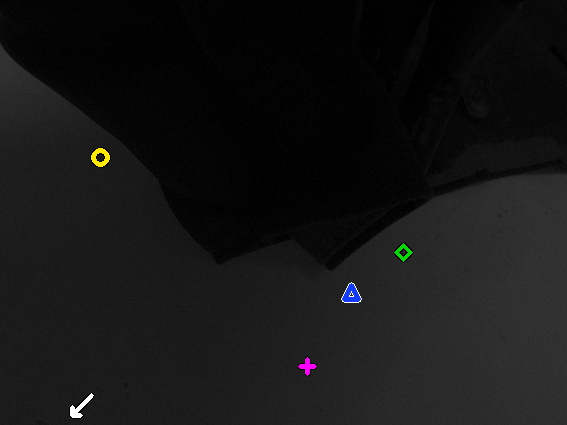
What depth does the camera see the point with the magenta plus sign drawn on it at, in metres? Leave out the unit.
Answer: 0.131
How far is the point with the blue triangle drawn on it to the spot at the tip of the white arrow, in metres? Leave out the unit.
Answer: 0.096
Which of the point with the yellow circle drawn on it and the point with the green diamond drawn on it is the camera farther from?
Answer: point with the green diamond drawn on it
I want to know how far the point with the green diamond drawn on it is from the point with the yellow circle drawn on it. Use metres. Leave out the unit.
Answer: 0.116
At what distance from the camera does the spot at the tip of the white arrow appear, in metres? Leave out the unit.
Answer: 0.109
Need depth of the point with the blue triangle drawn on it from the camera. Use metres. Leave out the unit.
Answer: 0.143
